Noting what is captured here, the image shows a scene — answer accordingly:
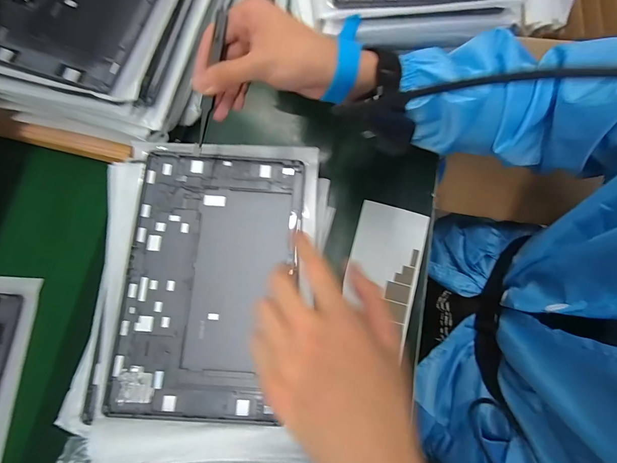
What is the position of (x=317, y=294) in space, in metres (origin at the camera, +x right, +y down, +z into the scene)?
(0.005, 0.038, 0.198)

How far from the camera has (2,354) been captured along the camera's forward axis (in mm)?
369

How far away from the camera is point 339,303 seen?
194 mm

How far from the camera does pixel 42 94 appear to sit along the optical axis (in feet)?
1.061

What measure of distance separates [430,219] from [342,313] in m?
0.251

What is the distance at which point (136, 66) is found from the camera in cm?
32.9

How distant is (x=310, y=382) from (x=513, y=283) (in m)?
0.354

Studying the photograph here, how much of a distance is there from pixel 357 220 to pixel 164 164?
8.94 inches

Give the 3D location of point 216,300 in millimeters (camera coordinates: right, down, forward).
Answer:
(-91, 68, 322)

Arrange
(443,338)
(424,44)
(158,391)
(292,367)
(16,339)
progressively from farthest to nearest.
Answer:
(443,338), (16,339), (424,44), (158,391), (292,367)

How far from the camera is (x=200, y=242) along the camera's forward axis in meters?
0.334

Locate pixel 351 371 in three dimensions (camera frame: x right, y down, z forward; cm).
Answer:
(2.4, 7.8, 18.3)

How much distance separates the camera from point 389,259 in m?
0.387

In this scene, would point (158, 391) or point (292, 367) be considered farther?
point (158, 391)

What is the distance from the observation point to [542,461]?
12.92 inches

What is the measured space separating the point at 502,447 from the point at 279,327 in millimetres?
413

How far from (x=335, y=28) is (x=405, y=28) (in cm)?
7.0

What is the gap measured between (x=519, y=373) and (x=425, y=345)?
170mm

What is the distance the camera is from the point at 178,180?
34.5 centimetres

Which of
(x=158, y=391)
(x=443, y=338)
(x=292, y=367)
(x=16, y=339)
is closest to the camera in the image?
(x=292, y=367)

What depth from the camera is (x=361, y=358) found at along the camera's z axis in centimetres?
18.5

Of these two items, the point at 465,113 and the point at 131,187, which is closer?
the point at 465,113

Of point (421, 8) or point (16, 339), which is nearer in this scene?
point (421, 8)
